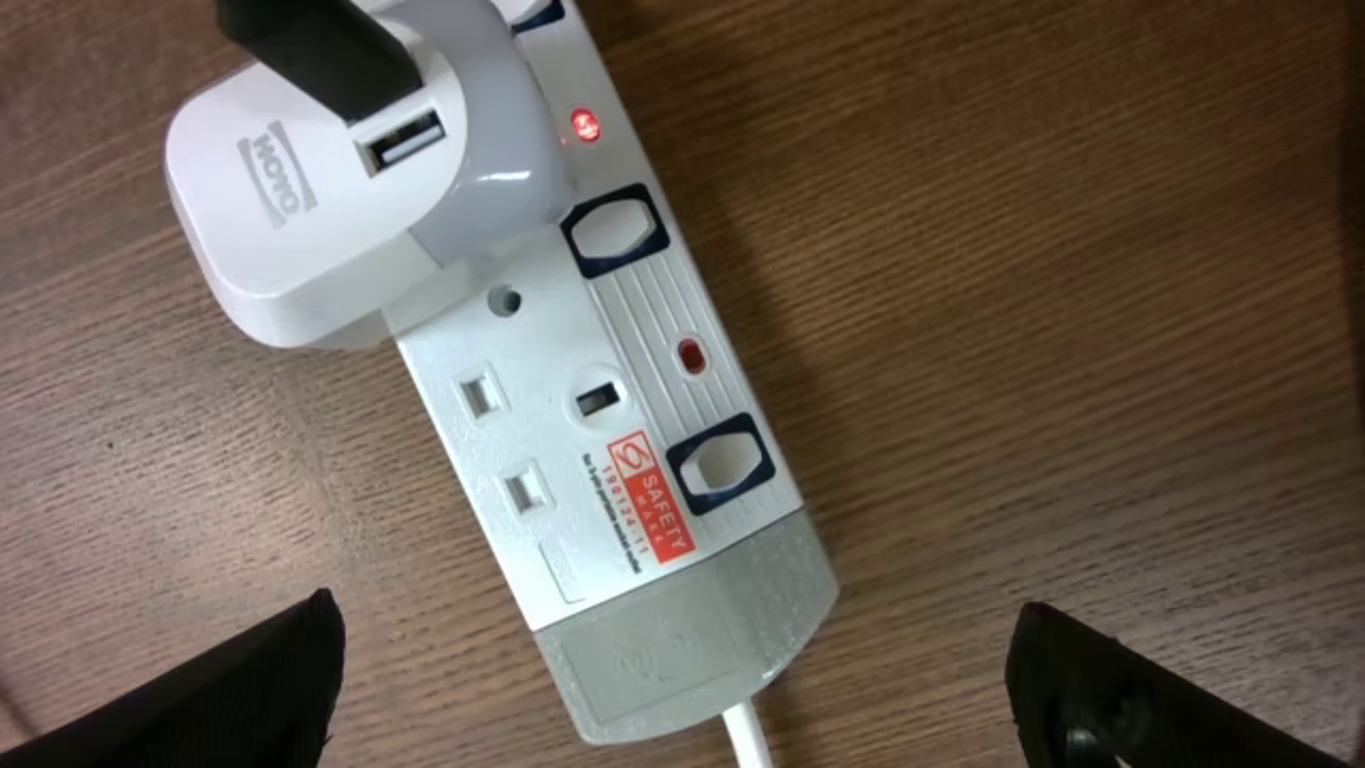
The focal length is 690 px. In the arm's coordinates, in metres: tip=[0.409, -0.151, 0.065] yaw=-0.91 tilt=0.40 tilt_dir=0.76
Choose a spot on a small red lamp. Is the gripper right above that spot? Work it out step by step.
Small red lamp: at (581, 124)
Going straight down, the gripper lands at: (687, 540)
Offset right in the image ≈ -0.023 m
Offset up in the image ≈ 0.089 m
Image right, in the arm's axes = (cos(yaw), sin(yaw)) = (cos(-0.91), sin(-0.91)) = (0.614, -0.790)
Image up, in the arm's axes = (-sin(yaw), cos(yaw)) = (0.790, 0.614)
Move = offset right × image right + offset up × image up = -0.023 × (0.614, -0.790) + 0.089 × (0.790, 0.614) = (0.056, 0.073) m
New position = tip + move = (0.409, -0.151) + (0.056, 0.073) = (0.465, -0.078) m
Distance to move = √(0.056² + 0.073²) = 0.092 m
Lined up (within 0.02 m)? 0.092 ≥ 0.02, so no
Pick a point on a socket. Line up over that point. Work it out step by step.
Socket: at (621, 451)
Going straight down, the gripper lands at: (687, 540)
Offset right in the image ≈ -0.014 m
Offset up in the image ≈ 0.019 m
Image right, in the arm's axes = (cos(yaw), sin(yaw)) = (cos(-0.91), sin(-0.91)) = (0.614, -0.790)
Image up, in the arm's axes = (-sin(yaw), cos(yaw)) = (0.790, 0.614)
Move = offset right × image right + offset up × image up = -0.014 × (0.614, -0.790) + 0.019 × (0.790, 0.614) = (0.006, 0.023) m
New position = tip + move = (0.409, -0.151) + (0.006, 0.023) = (0.415, -0.128) m
Distance to move = √(0.006² + 0.023²) = 0.024 m
Lined up before the move (within 0.02 m)? 0.024 ≥ 0.02, so no
